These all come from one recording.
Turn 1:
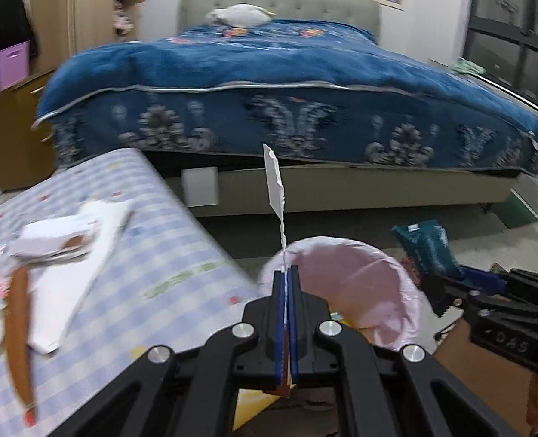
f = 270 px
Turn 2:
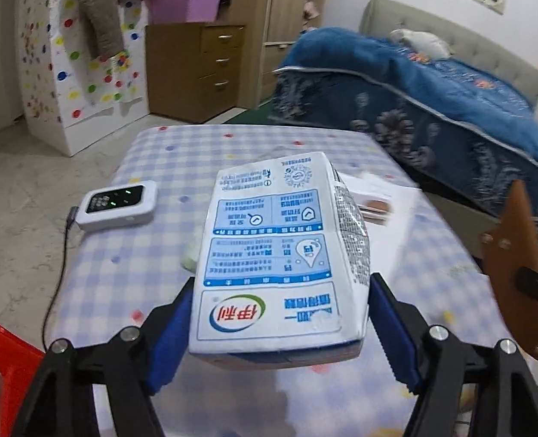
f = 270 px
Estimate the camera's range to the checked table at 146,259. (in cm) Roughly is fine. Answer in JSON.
{"answer_cm": 23}
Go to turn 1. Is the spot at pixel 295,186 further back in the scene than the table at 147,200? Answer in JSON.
{"answer": true}
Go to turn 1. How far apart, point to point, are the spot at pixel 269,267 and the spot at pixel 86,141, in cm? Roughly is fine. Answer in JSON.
{"answer_cm": 53}
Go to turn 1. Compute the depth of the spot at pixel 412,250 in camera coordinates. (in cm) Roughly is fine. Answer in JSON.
{"answer_cm": 18}
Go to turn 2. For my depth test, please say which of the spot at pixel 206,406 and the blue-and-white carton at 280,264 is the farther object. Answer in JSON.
{"answer": "spot at pixel 206,406"}
